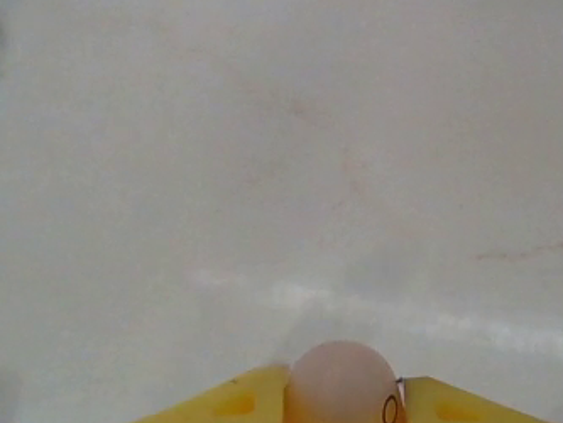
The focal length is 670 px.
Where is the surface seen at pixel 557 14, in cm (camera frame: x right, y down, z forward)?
(6.5, -4.7, 14.9)

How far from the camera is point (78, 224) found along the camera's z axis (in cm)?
22.0

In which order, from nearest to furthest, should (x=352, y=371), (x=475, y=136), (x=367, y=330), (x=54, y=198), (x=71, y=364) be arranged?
(x=352, y=371)
(x=475, y=136)
(x=367, y=330)
(x=54, y=198)
(x=71, y=364)

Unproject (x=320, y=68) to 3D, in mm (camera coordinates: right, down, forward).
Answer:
(10, -38, 174)

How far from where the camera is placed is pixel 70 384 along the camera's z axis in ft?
0.801

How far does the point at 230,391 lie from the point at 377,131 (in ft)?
0.338

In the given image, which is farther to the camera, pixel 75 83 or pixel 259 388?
pixel 75 83

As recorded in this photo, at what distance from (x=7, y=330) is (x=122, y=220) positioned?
0.070 meters

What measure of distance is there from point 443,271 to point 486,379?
3.5 cm

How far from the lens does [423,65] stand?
16.5 centimetres

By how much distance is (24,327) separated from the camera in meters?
0.243

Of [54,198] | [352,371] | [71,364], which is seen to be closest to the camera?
[352,371]

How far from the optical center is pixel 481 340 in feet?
0.601

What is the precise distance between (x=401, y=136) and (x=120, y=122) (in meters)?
0.085

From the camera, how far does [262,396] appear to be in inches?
3.32

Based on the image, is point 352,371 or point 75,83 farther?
point 75,83

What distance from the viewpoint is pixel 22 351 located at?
9.72 inches

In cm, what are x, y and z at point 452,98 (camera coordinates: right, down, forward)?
(4.4, -2.9, 16.5)

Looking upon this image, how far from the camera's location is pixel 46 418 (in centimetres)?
25.4

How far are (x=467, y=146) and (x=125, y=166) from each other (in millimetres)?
102

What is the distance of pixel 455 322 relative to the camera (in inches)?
7.25

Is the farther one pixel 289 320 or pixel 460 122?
pixel 289 320

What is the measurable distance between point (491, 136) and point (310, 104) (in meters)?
0.049
